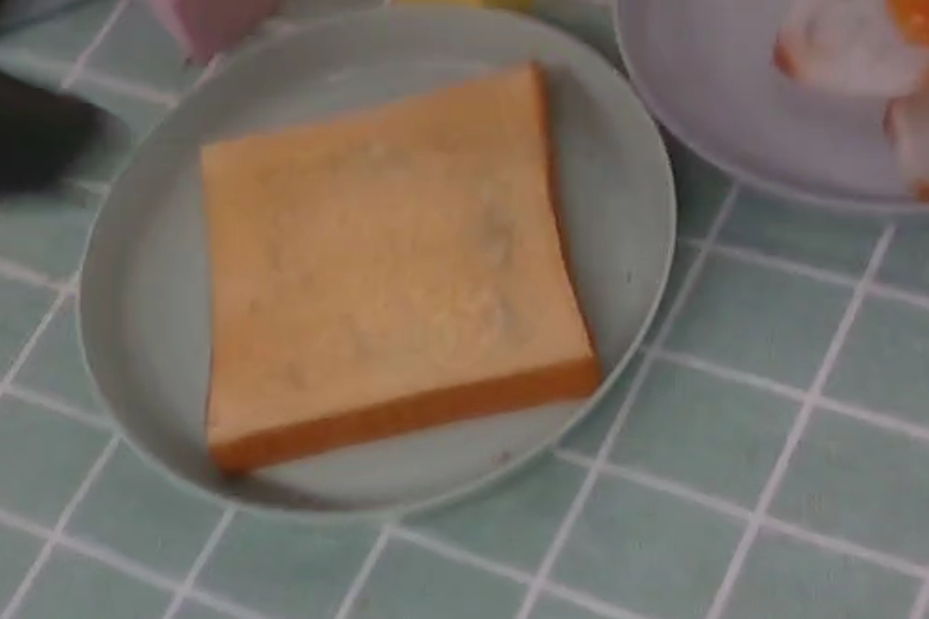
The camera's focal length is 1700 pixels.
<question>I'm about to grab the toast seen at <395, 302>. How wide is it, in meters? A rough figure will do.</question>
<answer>0.11 m</answer>
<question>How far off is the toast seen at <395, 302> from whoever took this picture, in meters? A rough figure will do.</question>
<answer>0.49 m</answer>
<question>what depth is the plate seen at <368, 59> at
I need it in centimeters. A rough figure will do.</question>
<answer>57 cm</answer>
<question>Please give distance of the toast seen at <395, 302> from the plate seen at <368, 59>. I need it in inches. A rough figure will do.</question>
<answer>5 in</answer>
